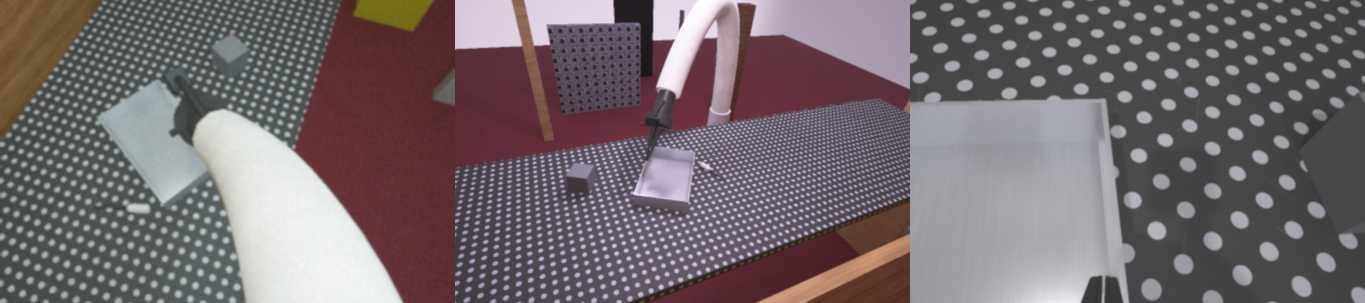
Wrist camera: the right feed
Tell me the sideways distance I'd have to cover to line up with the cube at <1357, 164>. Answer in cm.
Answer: 13.4 centimeters to the right.
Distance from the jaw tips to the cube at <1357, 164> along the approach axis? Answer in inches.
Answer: 3.5 inches.
